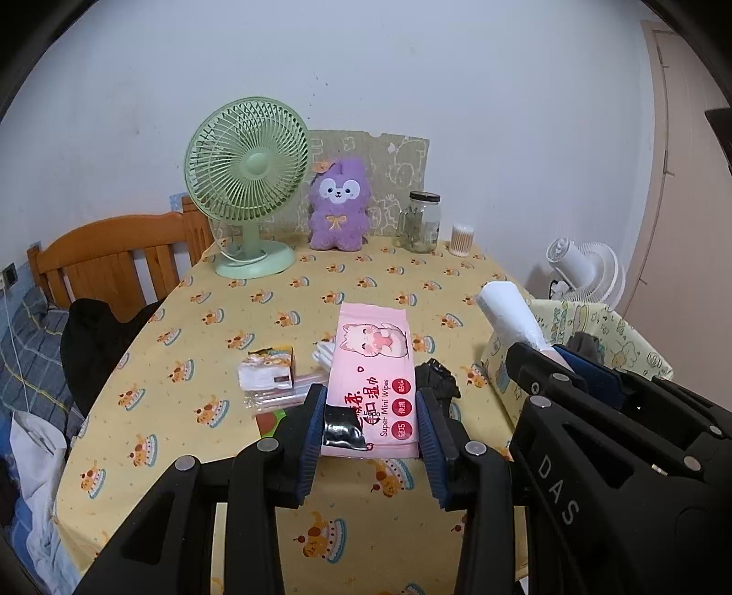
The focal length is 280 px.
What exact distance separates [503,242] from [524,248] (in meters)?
0.093

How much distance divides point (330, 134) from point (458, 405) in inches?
25.00

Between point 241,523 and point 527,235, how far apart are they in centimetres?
96.2

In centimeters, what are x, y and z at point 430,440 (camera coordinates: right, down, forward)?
(2.0, 3.9, 8.5)

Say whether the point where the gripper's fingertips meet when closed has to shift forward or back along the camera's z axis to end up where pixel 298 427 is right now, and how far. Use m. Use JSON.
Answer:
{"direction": "back", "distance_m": 0.045}

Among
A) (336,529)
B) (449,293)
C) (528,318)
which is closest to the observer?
(528,318)

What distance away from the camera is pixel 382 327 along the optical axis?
149 mm

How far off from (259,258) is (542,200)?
833 mm

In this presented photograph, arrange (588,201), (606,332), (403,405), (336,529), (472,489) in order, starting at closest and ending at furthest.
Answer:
(472,489) → (403,405) → (336,529) → (606,332) → (588,201)

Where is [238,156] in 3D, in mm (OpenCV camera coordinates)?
(-194, -242, 334)

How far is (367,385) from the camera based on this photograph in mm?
122

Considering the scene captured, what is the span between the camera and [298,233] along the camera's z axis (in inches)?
27.29

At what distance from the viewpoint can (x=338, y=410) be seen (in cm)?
11.2

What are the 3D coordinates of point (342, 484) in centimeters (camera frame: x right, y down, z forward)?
(-2.1, 13.1, 19.8)

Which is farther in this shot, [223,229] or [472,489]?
[223,229]

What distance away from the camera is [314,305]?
42.2cm

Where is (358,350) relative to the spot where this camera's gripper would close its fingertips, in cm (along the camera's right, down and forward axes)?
(-0.5, -2.0, 0.5)

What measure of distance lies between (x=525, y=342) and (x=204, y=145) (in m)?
0.449

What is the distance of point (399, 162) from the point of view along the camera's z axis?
62.8 cm

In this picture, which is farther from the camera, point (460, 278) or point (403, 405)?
point (460, 278)

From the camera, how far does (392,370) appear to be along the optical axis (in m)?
0.129

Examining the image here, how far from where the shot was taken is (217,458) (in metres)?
0.201

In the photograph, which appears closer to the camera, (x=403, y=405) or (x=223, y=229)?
(x=403, y=405)

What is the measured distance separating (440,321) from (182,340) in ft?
1.214

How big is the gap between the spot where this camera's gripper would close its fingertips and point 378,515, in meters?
0.122

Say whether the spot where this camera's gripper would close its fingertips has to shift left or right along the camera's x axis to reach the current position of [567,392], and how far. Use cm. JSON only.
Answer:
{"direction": "right", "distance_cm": 6.5}

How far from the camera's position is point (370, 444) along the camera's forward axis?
0.105 m
